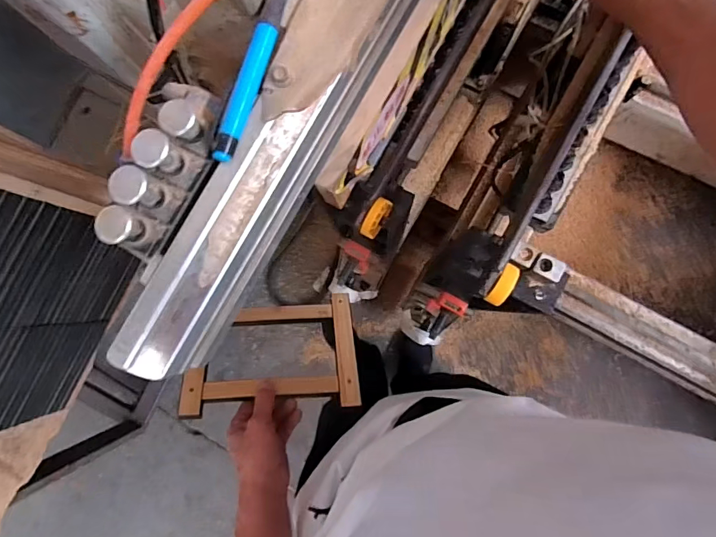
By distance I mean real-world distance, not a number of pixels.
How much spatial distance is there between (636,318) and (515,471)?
106.3 centimetres

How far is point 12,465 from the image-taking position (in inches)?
32.45

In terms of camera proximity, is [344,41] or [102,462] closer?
[344,41]

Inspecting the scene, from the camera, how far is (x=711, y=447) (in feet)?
0.794

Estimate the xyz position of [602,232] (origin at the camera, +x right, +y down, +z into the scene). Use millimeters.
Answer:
(809, -124, 1507)

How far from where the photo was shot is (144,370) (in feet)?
0.776

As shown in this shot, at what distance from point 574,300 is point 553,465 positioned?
38.97 inches

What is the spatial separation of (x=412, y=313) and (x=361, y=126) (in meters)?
0.885

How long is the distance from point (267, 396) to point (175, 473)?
1266 millimetres

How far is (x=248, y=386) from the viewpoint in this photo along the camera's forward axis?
595 millimetres

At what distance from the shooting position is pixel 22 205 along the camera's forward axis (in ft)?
1.660

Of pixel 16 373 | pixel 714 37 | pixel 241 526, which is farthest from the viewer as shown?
pixel 16 373

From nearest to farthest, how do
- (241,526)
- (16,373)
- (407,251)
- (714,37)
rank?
(714,37)
(241,526)
(16,373)
(407,251)

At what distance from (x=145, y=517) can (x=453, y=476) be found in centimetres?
174.8

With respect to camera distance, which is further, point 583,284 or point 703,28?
point 583,284

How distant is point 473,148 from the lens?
1.515 meters

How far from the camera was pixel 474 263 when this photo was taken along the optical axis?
56.5 centimetres

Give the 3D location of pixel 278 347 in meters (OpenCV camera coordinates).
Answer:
(-0.283, 0.273, 1.530)

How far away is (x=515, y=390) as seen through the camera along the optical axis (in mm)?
1455

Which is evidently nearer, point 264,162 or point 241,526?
point 264,162

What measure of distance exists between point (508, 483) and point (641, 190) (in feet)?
5.081

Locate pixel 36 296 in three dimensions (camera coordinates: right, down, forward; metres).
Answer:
(-0.474, 0.040, 0.615)

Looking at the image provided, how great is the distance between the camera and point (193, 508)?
62.27 inches
